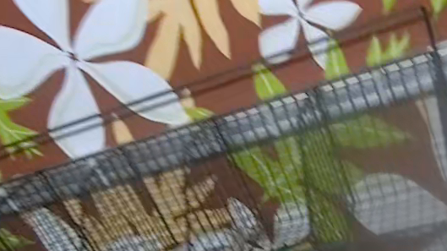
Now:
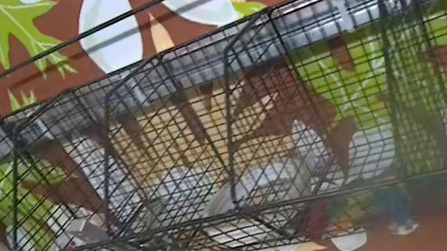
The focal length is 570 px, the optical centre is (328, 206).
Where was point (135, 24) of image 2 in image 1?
[100, 120]
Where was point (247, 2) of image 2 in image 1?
[195, 108]
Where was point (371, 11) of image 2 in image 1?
[292, 122]
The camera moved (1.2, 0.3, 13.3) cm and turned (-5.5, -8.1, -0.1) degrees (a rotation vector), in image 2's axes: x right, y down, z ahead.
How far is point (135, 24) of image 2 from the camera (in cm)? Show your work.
Match in image 1: (100, 120)
Lens distortion: small, but non-square pixels can throw off triangulation
Depth ~ 50.5 cm
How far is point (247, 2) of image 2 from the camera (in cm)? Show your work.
Match in image 1: (195, 108)
Lens distortion: small, but non-square pixels can throw off triangulation
Depth ~ 46.4 cm
